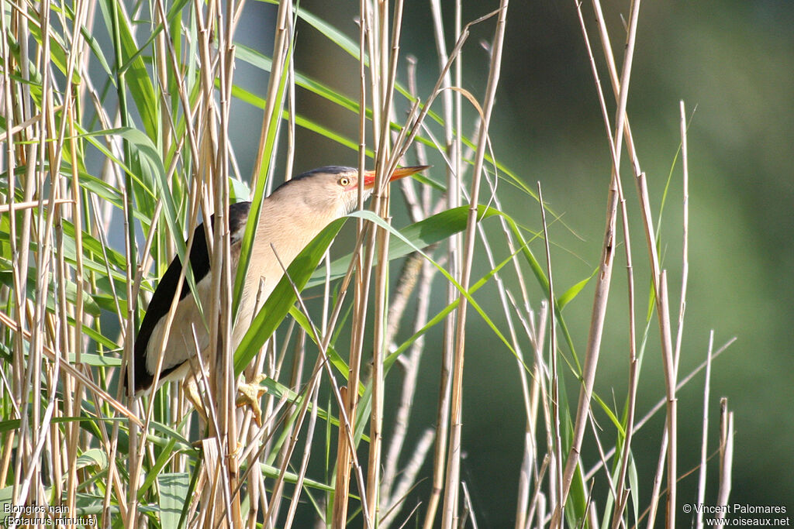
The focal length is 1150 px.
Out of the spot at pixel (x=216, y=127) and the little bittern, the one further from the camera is the little bittern.
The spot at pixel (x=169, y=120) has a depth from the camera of 28.8 inches.
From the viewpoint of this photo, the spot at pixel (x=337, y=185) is 35.6 inches away.
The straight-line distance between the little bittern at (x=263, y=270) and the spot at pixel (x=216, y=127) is 8.9 inches.
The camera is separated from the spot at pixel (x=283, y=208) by 34.6 inches.
